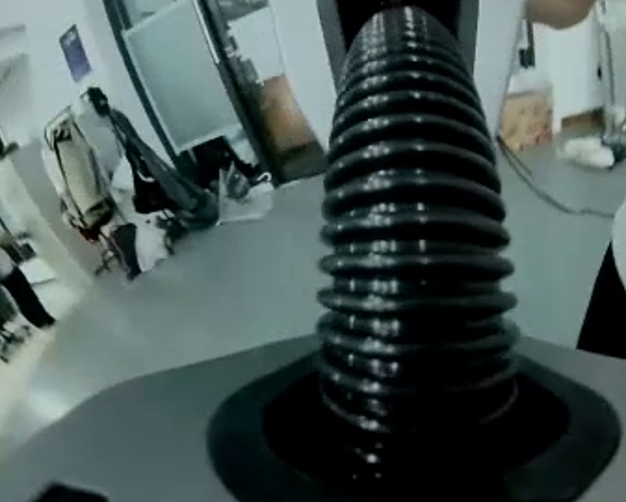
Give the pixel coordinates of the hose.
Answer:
(415, 218)

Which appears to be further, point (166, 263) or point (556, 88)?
point (166, 263)

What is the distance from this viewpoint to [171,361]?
1586 millimetres

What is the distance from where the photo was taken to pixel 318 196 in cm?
228.9

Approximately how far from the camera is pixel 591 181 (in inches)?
44.97

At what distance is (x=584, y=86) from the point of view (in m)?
1.292

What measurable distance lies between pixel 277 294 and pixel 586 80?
280.7 cm

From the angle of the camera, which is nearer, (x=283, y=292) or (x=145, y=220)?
(x=283, y=292)

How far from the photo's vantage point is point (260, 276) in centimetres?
182.1

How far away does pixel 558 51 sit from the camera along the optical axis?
3.957 feet

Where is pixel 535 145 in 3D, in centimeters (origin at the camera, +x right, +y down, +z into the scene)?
(171.7, -78.8, 162.6)

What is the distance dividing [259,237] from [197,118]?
1325 millimetres

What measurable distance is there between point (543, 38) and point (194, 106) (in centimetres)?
308.6

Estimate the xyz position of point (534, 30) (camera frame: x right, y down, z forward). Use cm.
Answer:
(166.0, -174.7, 131.8)

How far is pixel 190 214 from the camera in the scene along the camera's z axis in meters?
2.575

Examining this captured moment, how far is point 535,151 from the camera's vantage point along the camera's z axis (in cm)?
158.9

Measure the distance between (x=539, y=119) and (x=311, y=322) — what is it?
2.124 meters
